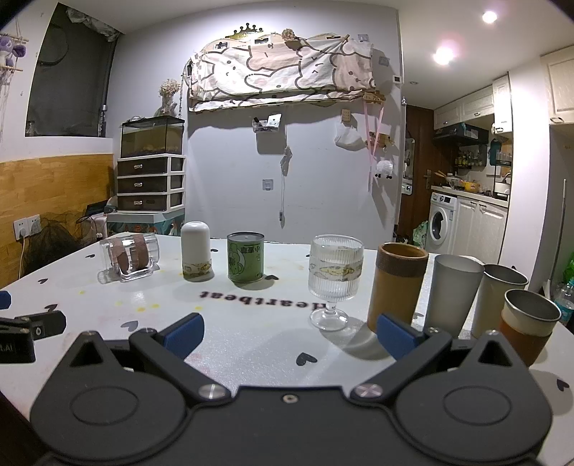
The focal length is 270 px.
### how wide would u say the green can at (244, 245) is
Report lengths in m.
0.067 metres.

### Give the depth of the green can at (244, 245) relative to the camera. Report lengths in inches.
18.8 inches.

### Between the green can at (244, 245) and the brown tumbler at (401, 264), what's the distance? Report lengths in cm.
28.0 centimetres.

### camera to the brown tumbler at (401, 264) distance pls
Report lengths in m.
0.309 metres.

